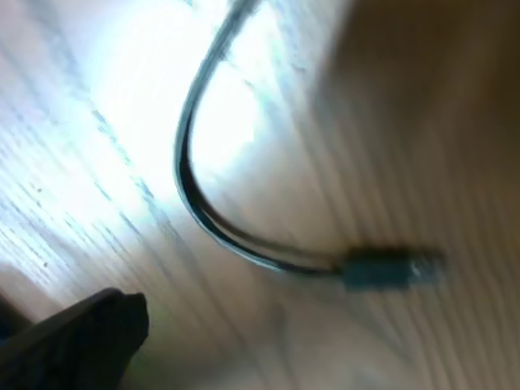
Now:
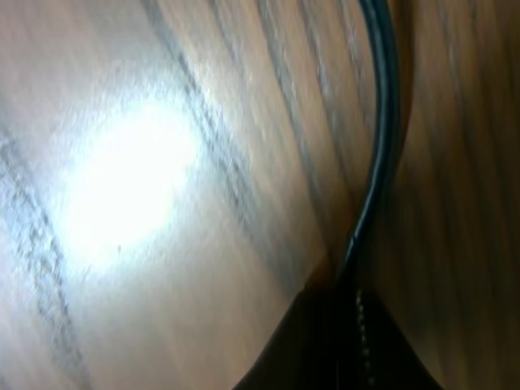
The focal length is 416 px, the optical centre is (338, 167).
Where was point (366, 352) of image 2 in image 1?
on the gripper
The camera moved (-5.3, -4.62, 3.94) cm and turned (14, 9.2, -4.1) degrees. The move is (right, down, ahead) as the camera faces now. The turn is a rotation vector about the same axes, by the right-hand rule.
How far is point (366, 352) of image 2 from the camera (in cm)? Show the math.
Match in image 1: it moves with the camera, so can't triangulate
Depth by eye ~ 7.1 cm
